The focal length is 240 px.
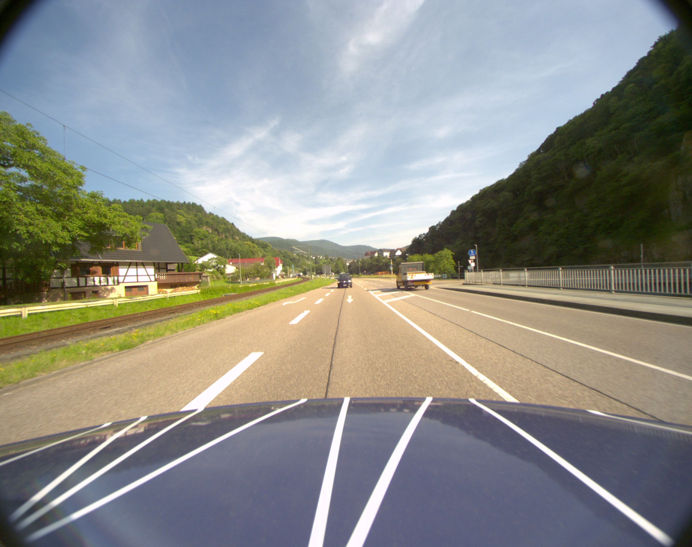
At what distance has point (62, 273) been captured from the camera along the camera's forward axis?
2215cm

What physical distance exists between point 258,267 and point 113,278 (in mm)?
47512

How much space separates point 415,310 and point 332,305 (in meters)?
4.99

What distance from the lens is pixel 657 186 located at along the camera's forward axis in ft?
213

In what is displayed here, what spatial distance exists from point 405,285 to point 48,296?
30345mm

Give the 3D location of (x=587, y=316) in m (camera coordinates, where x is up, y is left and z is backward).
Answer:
(-1.28, -7.66, -7.74)

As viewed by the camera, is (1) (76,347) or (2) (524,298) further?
(2) (524,298)

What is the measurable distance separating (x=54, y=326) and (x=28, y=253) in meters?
11.2

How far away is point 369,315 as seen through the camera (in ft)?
32.0

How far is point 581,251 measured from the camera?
77.4 metres

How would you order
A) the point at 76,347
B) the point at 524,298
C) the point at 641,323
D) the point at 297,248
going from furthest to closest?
the point at 297,248
the point at 524,298
the point at 641,323
the point at 76,347

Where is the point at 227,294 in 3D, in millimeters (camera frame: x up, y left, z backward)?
(-1880, 12246, -24782)

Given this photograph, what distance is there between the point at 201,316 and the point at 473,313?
10.7 metres

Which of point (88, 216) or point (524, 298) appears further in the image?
point (88, 216)

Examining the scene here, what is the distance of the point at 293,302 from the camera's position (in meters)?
16.4

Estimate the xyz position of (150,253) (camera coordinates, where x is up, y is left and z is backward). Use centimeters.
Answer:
(265, 2306, -2847)

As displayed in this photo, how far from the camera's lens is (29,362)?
201 inches

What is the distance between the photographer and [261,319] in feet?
32.6

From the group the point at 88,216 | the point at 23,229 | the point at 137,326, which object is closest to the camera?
the point at 137,326

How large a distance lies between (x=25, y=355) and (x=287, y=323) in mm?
6307

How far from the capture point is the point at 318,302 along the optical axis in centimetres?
1573

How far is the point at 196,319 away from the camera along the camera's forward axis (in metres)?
9.46

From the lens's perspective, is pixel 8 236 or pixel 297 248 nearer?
pixel 8 236
